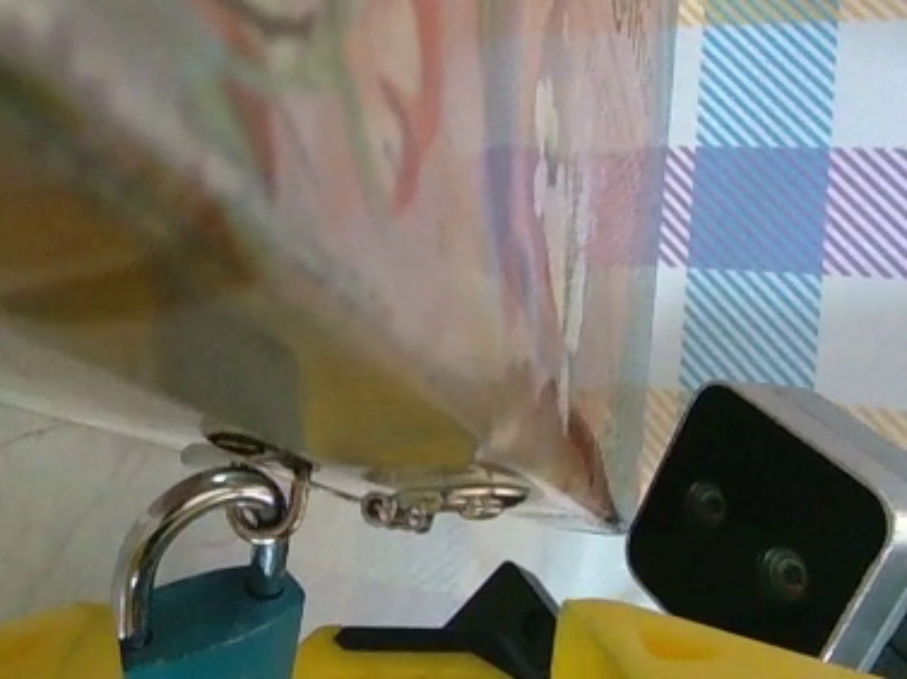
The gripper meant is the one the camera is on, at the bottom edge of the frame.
To center the gripper on the padlock at <210, 639>, go left or right?
(1) right
(2) left
-> 2
Determine if the end effector, advanced 2cm along its pointing direction, would still be short of the padlock at <210, 639>.
(1) No
(2) Yes
-> 1
